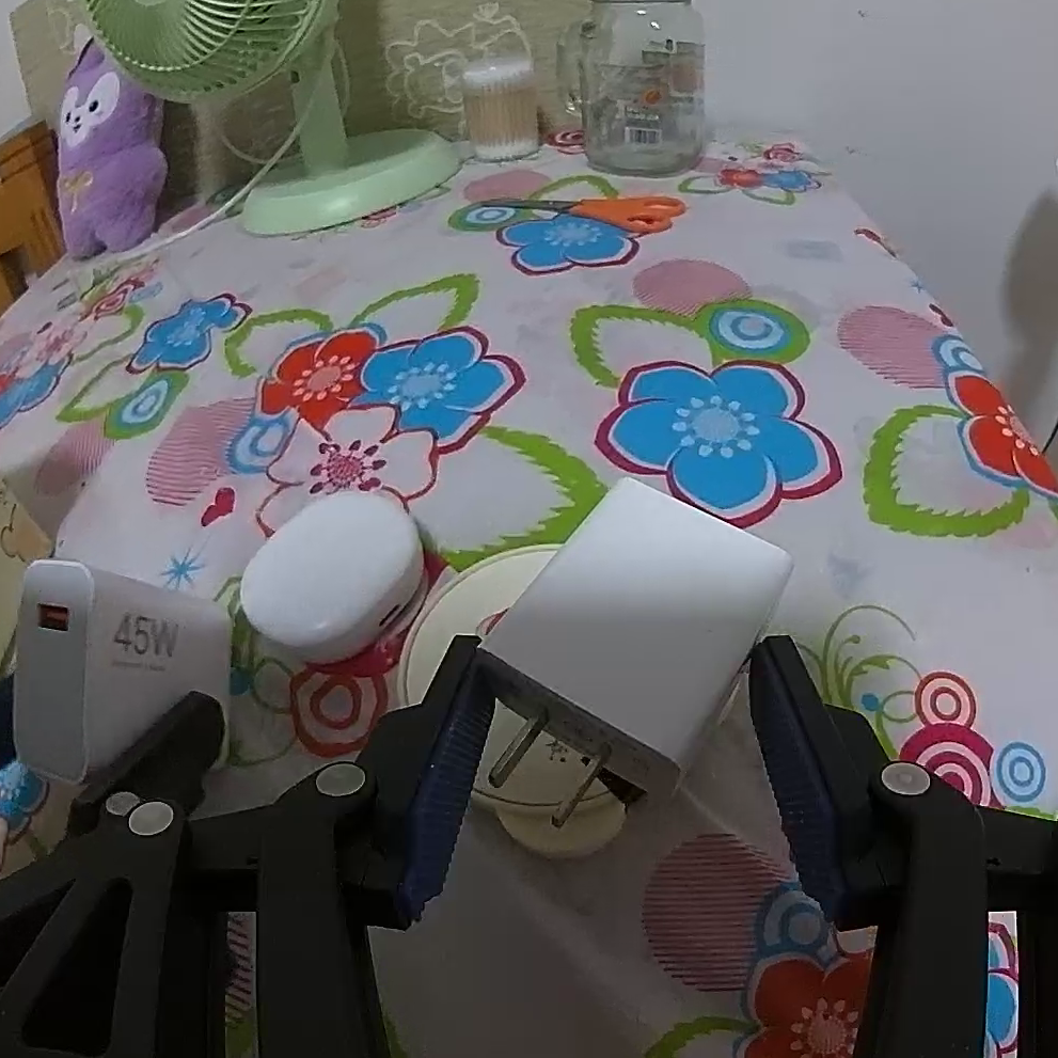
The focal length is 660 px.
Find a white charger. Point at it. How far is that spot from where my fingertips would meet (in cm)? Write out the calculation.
Where the fingertips would meet: at (627, 668), depth ≈ 12.9 cm
White charger: at (624, 649), depth ≈ 10.4 cm
Forward = object depth - fingertip depth = 10.4 - 12.9 = -2.5 cm
Right of the fingertips ≈ -0.1 cm
Down from the fingertips ≈ -1.0 cm
Distance = √(forward² + right² + down²) = √((-2.5)² + (-0.1)² + (-1.0)²) = 2.7 cm
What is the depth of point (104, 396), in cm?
26.2
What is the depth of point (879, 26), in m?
0.44
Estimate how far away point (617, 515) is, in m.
0.12
